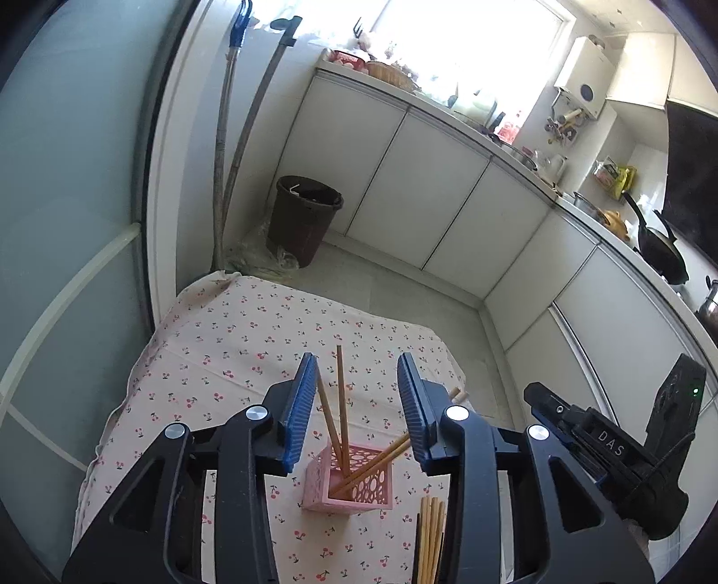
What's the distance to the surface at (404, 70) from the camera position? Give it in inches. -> Around 48.1 in.
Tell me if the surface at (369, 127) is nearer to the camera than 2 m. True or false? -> True
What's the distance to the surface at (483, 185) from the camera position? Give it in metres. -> Approximately 1.046 m.
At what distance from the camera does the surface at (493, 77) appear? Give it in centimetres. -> It's roughly 116.2 cm from the lens.
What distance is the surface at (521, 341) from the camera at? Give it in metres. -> Approximately 1.019 m.
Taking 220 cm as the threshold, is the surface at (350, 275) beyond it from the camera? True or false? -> False
